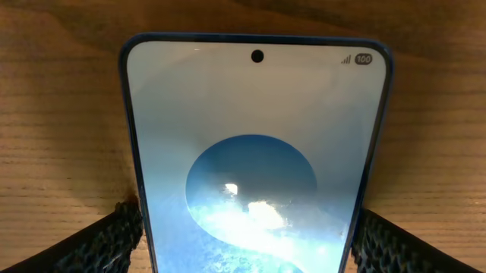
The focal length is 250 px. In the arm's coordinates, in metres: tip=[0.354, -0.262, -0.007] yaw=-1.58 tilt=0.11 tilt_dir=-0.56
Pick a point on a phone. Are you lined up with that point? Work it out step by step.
Phone: at (258, 136)
Spot straight below the gripper: (242, 224)
Offset right in the image ≈ 0.005 m
Offset up in the image ≈ 0.039 m
Image right, in the arm's axes = (cos(yaw), sin(yaw)) = (cos(-1.58), sin(-1.58)) = (-0.009, -1.000)
Image up, in the arm's axes = (-sin(yaw), cos(yaw)) = (1.000, -0.009)
Move = offset right × image right + offset up × image up = 0.005 × (-0.009, -1.000) + 0.039 × (1.000, -0.009) = (0.039, -0.005) m
Goal = tip + move = (0.354, -0.262) + (0.039, -0.005) = (0.393, -0.267) m
Distance to move = √(0.039² + (-0.005)²) = 0.039 m
Lined up (within 0.02 m)? 0.039 ≥ 0.02, so no
